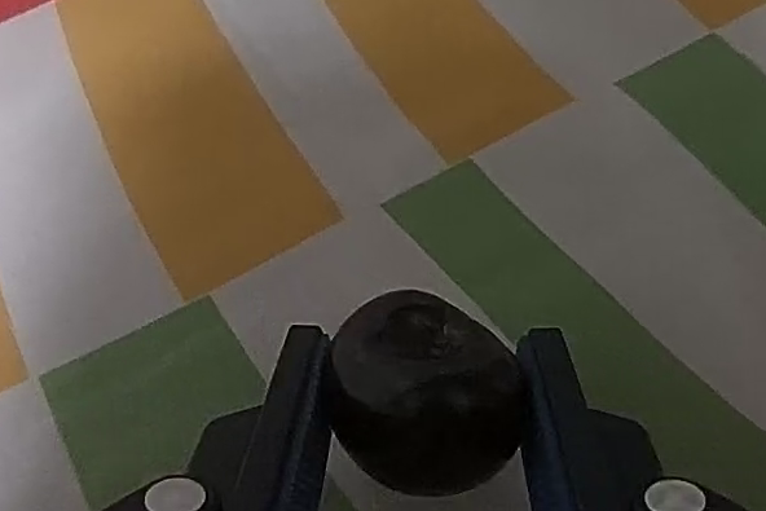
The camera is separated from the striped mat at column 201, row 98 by 18.3cm.
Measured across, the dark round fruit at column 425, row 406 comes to 3.1cm.
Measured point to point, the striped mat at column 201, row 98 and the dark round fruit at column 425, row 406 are 10.7cm apart.
